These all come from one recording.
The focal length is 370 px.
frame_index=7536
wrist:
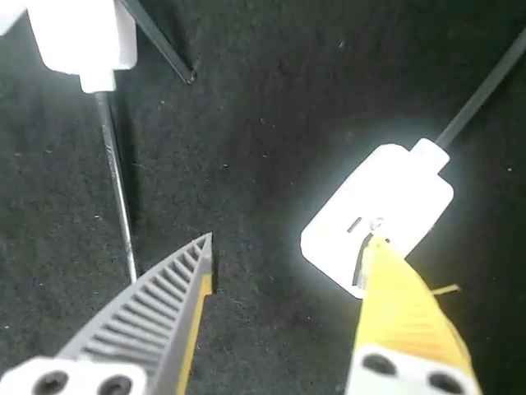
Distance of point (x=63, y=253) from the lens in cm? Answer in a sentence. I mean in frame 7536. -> Point (x=63, y=253) has a depth from the camera of 15.8 centimetres.
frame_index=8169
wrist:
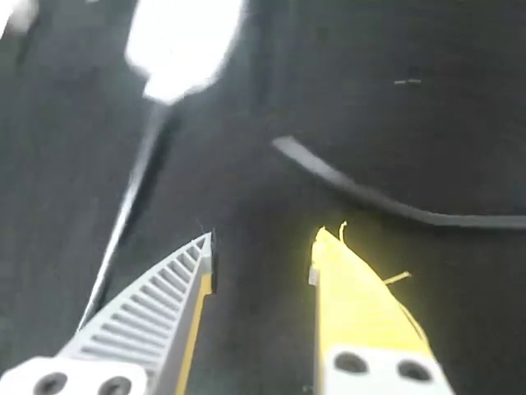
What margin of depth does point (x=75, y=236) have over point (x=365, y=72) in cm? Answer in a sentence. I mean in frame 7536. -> Along the optical axis, point (x=75, y=236) is offset behind point (x=365, y=72) by 2.3 centimetres.
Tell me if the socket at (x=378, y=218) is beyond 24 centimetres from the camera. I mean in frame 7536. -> no
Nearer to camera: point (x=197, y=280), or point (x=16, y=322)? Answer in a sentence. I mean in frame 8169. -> The nearer to the camera, of point (x=197, y=280) and point (x=16, y=322), is point (x=197, y=280).
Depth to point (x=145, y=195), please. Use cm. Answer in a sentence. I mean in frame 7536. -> The depth of point (x=145, y=195) is 14.9 centimetres.
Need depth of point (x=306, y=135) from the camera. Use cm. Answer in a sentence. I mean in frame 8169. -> Relative to the camera, point (x=306, y=135) sits at a depth of 14.6 centimetres.
